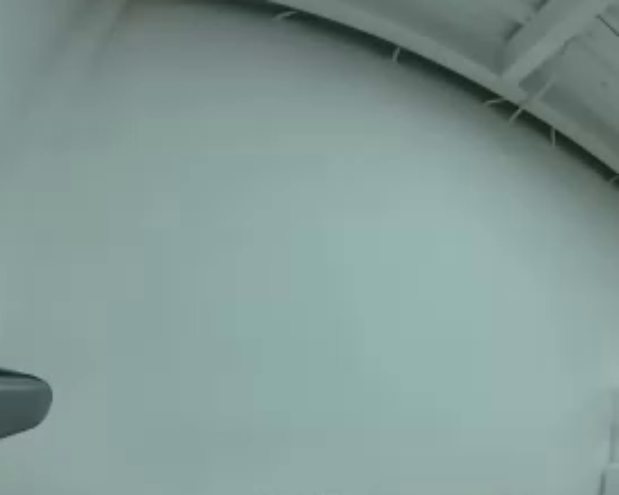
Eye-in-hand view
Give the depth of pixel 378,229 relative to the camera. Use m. 1.317 meters
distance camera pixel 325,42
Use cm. 163.4 centimeters
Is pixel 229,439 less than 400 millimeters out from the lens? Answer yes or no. No
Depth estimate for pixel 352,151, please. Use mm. 1421 millimeters
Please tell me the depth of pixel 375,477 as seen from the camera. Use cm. 96.8 centimeters
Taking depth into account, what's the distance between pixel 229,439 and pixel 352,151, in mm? 1163 millimeters
